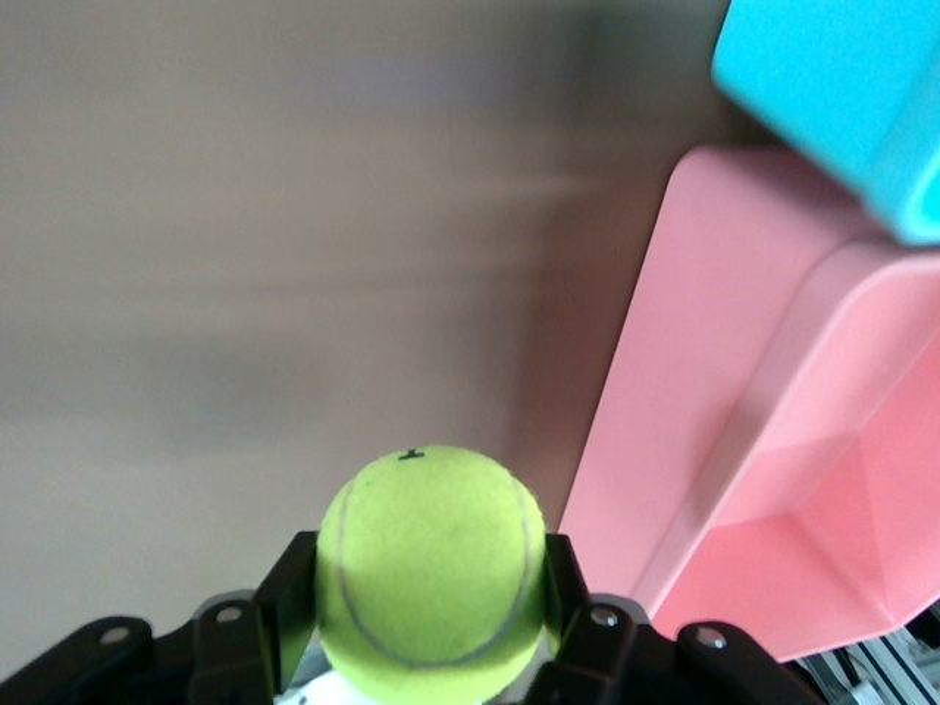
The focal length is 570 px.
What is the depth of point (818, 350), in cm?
15.1
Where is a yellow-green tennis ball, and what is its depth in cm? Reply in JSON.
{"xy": [429, 566], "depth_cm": 12.1}
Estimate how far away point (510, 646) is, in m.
0.124
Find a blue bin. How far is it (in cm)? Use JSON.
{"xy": [837, 88], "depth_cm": 14.2}
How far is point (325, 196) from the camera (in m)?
0.184
